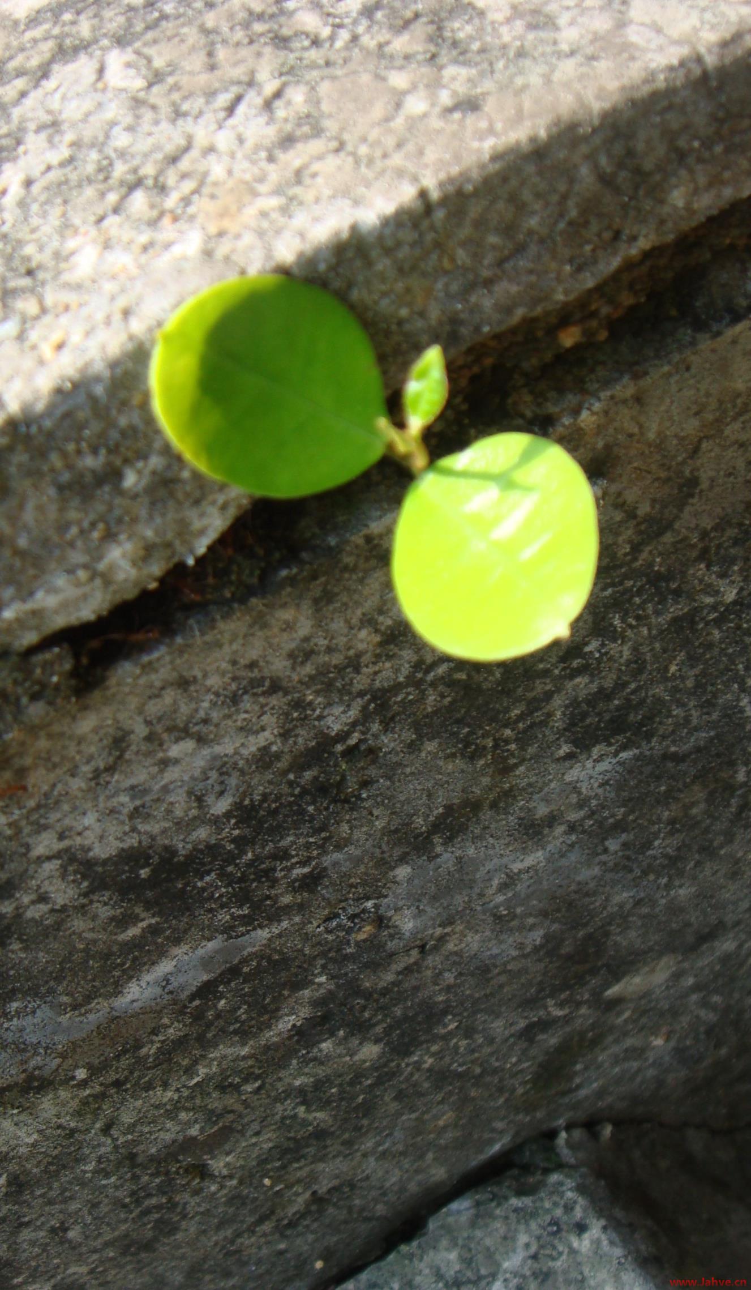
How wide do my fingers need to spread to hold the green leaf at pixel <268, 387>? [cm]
I'd say 2.2 centimetres.
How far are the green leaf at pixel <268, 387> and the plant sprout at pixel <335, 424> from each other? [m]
Straight line: 0.009 metres.
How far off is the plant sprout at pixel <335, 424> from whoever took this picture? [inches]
I'd estimate 5.2 inches.
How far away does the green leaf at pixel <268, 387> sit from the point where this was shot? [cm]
12.9 centimetres or so.
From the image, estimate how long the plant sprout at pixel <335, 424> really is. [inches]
Roughly 2.1 inches at its longest.
